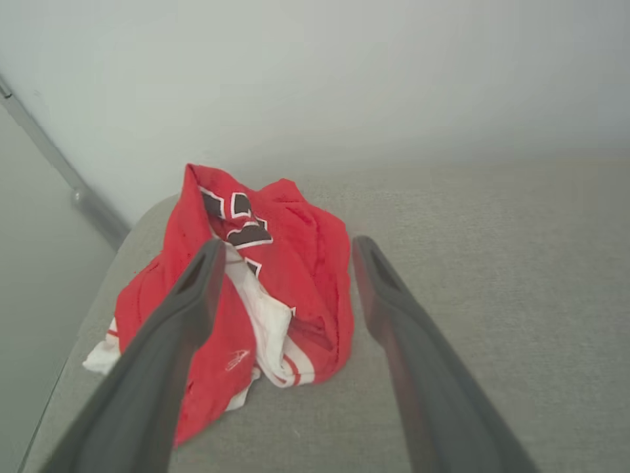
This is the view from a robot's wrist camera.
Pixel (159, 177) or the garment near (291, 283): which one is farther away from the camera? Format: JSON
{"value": "pixel (159, 177)"}
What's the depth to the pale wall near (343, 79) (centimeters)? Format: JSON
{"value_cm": 46.1}
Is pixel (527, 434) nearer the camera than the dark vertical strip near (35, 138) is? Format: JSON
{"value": true}
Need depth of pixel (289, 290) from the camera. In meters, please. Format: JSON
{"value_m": 0.242}
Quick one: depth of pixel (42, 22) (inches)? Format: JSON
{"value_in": 15.3}
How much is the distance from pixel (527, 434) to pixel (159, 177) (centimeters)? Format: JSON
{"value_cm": 63.3}
